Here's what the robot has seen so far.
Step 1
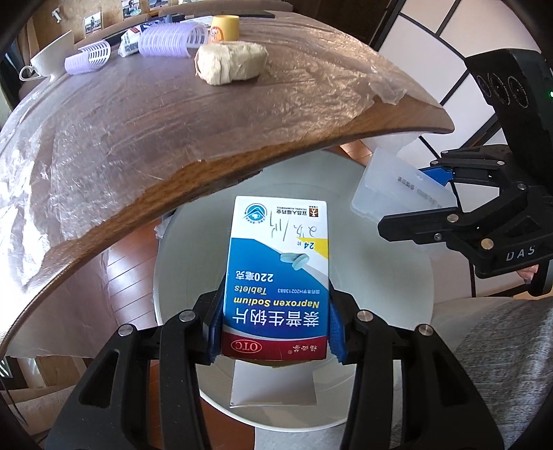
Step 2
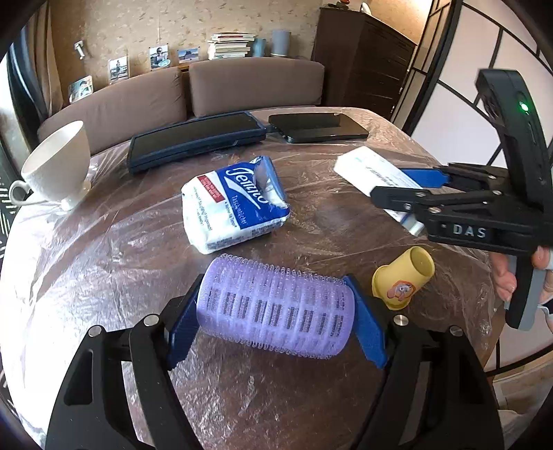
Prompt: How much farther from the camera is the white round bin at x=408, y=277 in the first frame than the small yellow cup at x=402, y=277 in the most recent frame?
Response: 11.2 cm

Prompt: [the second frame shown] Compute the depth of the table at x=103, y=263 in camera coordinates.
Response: 12.0 cm

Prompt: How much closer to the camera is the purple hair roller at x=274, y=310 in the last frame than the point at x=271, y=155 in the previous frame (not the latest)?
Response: 4.8 cm

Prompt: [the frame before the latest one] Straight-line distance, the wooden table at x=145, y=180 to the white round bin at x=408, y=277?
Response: 28.1 cm

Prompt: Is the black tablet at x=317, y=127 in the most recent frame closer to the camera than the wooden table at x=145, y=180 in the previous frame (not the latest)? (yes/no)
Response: No

